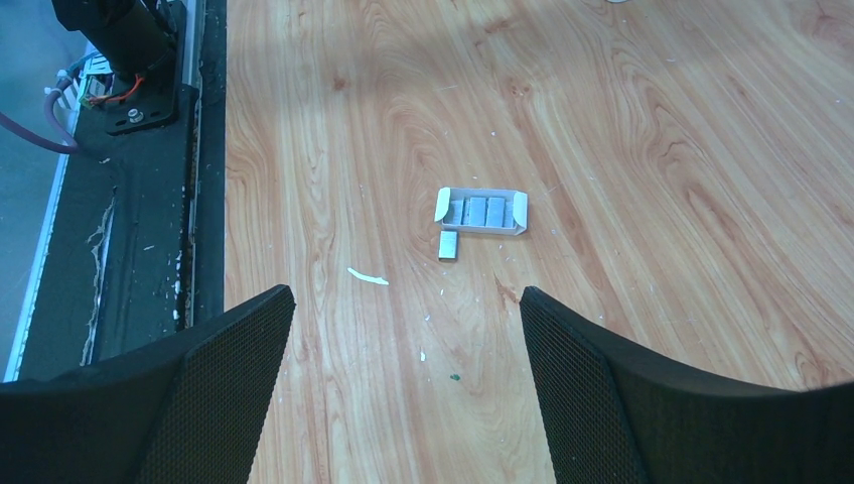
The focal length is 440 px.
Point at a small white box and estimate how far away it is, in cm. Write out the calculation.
Pixel: (454, 197)
Edges: (436, 207), (527, 213)
Size in the image = sqrt((527 - 436)**2 + (213 - 207)**2) = 91 px
Real size ~ 6.6 cm
Distance = focal length * real size / size in the image = 440 * 6.6 / 91 = 31.9 cm
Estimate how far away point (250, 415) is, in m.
0.12
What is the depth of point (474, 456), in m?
0.26
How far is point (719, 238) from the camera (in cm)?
29.8
